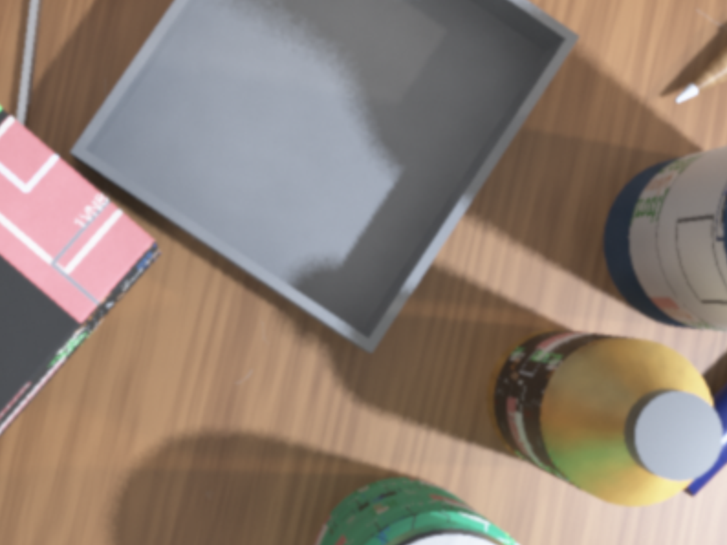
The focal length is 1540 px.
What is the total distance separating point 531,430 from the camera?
59.5 centimetres

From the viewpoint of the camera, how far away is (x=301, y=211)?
0.666 metres

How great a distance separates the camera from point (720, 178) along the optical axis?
554 millimetres

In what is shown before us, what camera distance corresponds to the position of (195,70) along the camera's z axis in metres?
0.661

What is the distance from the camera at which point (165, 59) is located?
25.95 inches

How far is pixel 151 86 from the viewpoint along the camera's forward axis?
2.160 feet

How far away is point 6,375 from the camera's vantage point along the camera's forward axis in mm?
441
